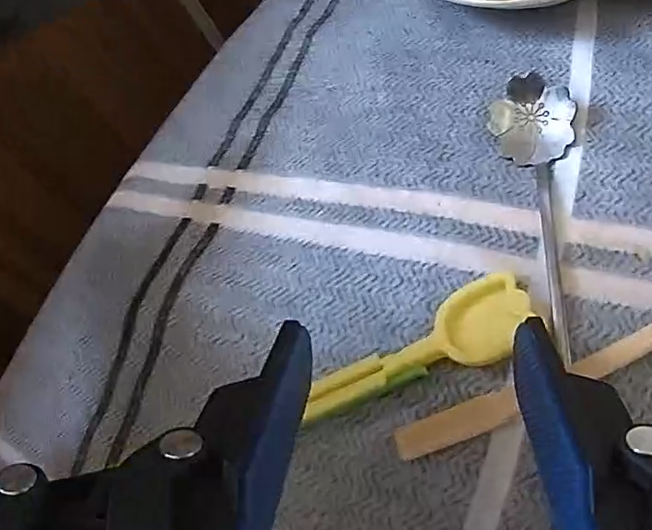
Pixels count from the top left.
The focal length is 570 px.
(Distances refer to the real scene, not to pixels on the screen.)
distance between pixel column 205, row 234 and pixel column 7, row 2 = 116 millimetres
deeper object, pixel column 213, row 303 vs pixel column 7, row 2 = Pixel column 213, row 303
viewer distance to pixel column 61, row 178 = 450 millimetres
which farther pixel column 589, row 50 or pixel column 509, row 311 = Pixel column 589, row 50
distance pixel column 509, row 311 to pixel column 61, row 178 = 427 millimetres
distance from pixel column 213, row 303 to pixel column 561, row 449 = 128 millimetres
